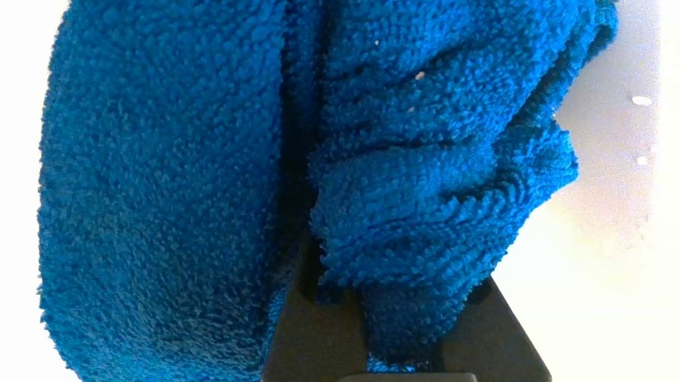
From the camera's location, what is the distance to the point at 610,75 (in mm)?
135

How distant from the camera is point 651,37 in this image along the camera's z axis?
0.426 ft

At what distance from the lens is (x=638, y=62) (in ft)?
0.436

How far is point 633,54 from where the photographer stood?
13.2cm

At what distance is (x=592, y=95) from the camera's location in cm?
13.9

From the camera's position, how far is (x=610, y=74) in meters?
0.135
